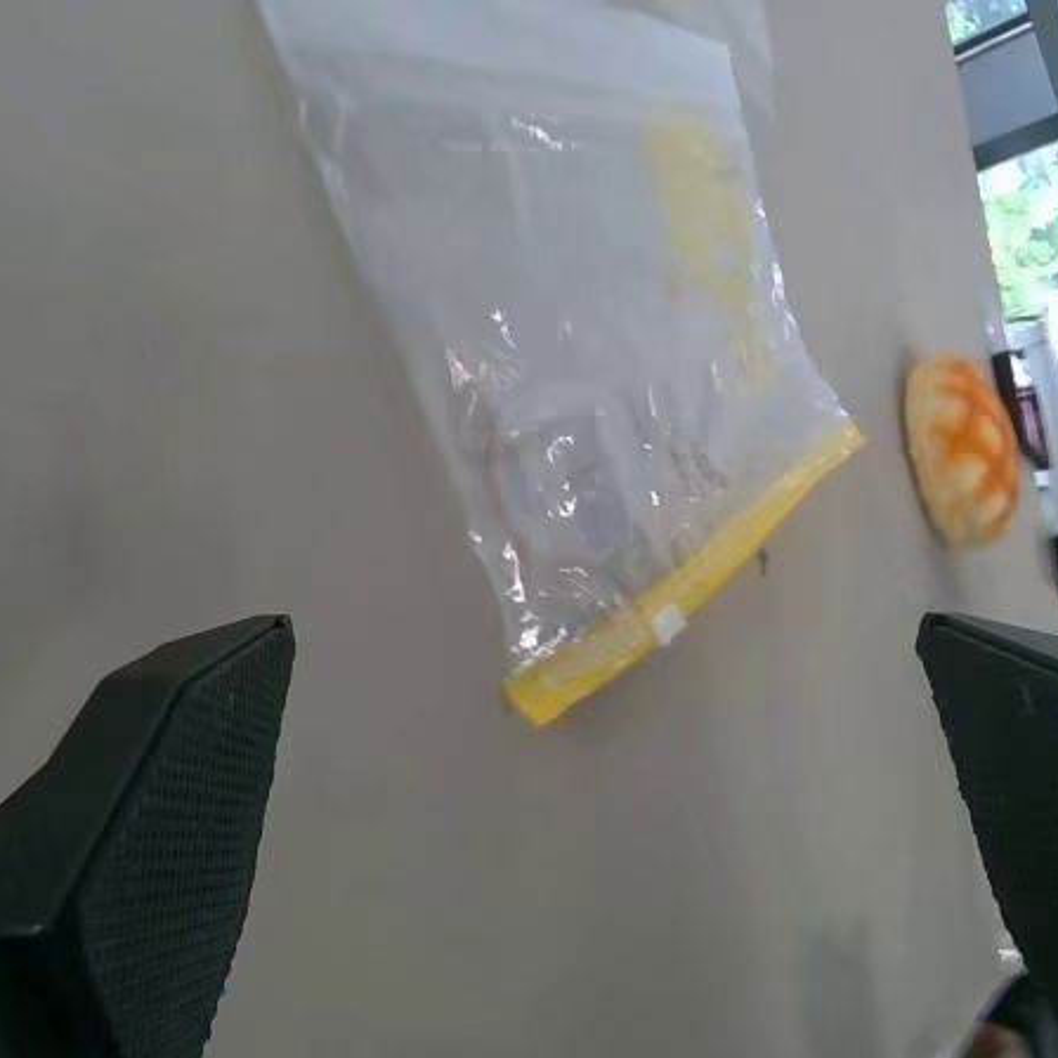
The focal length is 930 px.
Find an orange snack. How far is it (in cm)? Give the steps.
Position in the image: (962, 447)
Opposite edges: (937, 357), (989, 541)
Size in pixels = √((989 − 937)² + (541 − 357)²) = 191 px
True size ≈ 8.6 cm
Depth = focal length × true size ÷ size in pixels = 930 × 8.6 ÷ 191 = 41.9 cm
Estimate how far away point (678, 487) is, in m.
0.226
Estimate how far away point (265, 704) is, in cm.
9.4
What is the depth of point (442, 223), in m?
0.177
